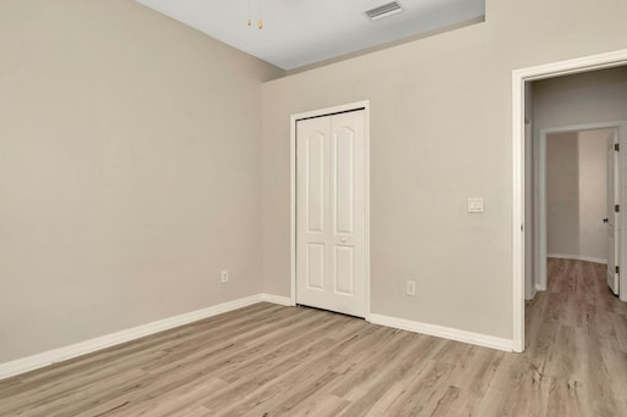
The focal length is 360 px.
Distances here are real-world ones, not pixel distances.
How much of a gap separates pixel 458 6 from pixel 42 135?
3.71 metres

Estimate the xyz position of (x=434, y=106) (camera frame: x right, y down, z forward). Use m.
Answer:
(1.13, -0.94, 3.20)

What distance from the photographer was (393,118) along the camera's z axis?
11.4ft

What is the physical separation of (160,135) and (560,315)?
4.50 m

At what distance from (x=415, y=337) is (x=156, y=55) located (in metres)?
3.61

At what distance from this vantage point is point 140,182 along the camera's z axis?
340 cm

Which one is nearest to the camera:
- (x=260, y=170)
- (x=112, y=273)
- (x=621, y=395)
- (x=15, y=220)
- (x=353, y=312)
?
(x=621, y=395)

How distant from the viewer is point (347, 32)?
381 cm

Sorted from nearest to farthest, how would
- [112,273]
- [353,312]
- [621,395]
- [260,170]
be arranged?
[621,395], [112,273], [353,312], [260,170]

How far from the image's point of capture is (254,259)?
447 centimetres

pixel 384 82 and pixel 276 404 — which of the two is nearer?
pixel 276 404

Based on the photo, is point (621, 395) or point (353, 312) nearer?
point (621, 395)

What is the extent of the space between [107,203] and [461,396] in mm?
3112

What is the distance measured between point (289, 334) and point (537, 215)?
3.79 m

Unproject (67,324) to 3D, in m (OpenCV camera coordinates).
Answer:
(-1.93, 0.92, 2.95)

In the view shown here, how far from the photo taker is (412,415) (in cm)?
202

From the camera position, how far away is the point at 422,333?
3.28 metres

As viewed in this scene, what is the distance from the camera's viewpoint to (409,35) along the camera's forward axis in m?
3.89

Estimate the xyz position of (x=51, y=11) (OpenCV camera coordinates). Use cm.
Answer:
(-201, -152, 283)

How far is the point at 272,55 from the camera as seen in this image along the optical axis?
14.6 ft

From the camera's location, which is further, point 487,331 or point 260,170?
point 260,170

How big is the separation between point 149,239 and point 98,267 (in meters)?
0.48

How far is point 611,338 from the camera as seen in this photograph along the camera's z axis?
2982 millimetres
